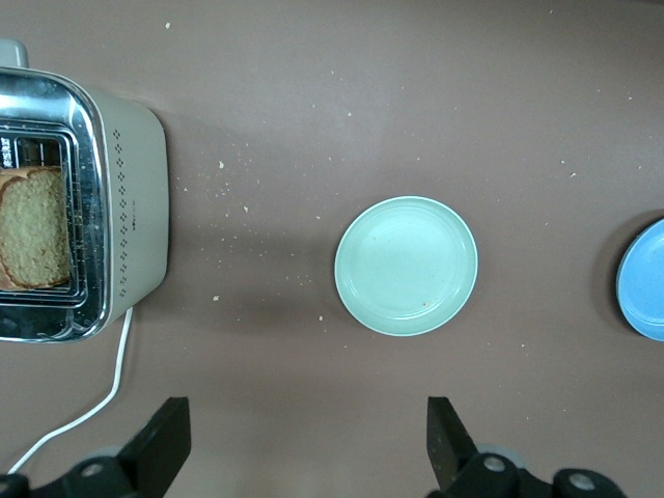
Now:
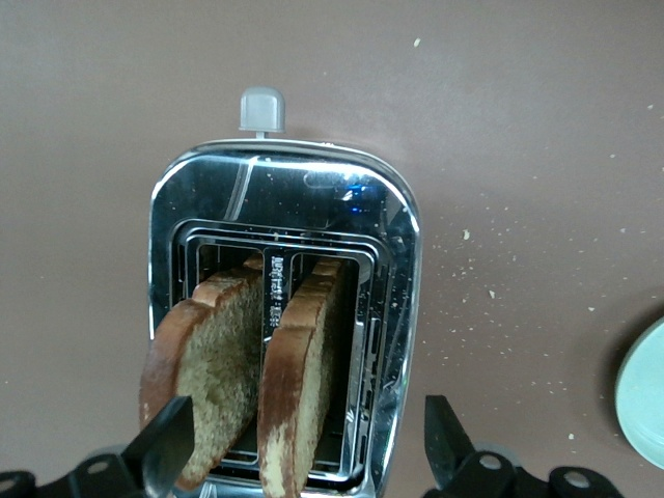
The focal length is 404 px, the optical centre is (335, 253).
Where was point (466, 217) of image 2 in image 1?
[219, 151]
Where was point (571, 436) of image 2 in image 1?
[320, 318]
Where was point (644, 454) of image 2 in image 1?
[364, 323]
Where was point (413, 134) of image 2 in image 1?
[174, 91]
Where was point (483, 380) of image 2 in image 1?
[250, 277]
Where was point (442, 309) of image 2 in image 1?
[212, 223]
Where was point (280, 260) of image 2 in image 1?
[7, 140]
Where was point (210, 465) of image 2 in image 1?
out of view
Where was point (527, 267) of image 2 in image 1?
[268, 187]
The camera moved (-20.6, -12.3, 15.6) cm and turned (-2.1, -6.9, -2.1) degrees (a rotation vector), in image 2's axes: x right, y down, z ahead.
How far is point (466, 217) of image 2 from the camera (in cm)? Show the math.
In image 1: (219, 151)
Lens distortion: small
Corrected for the turn = (219, 151) rotated by (2.1, 6.9, 2.1) degrees = (273, 135)
Disparity in x = 273 - 466 = -193 px
Pixels from centre = 273 - 335 = -62 px
Depth = (focal length * move right - pixels from centre * move ahead) / disparity = (404 * (-20.6) - (-62) * 15.6) / (-193) = (-8322.4 - (-967.2)) / (-193) = -7355.2 / (-193) = 38.1 cm
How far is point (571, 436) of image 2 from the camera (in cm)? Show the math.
In image 1: (320, 318)
Lens distortion: small
Corrected for the turn = (320, 318) rotated by (2.1, 6.9, 2.1) degrees = (367, 303)
Disparity in x = 367 - 571 = -204 px
Pixels from centre = 367 - 335 = 32 px
Depth = (focal length * move right - pixels from centre * move ahead) / disparity = (404 * (-20.6) - 32 * 15.6) / (-204) = (-8322.4 - 499.2) / (-204) = -8821.6 / (-204) = 43.2 cm
